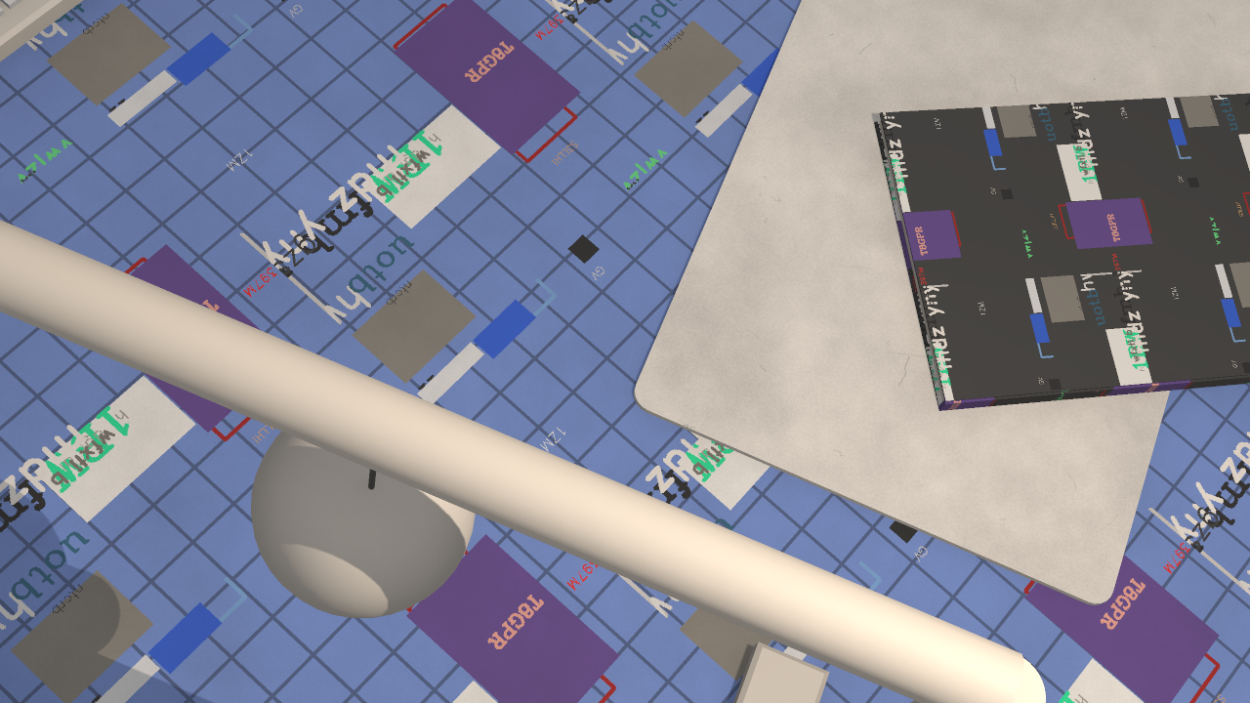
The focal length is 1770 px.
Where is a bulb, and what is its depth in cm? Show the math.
Location: (352, 532)
Edge pixels: (251, 499), (444, 581)
Span in pixels = sqrt((444 - 251)**2 + (581 - 499)**2) = 210 px
Real span ~ 5.2 cm
Distance from the camera = focal length * real span / span in pixels = 1770 * 5.2 / 210 = 43.8 cm
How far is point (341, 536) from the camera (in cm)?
42.7
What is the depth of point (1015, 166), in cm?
78.7
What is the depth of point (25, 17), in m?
0.734
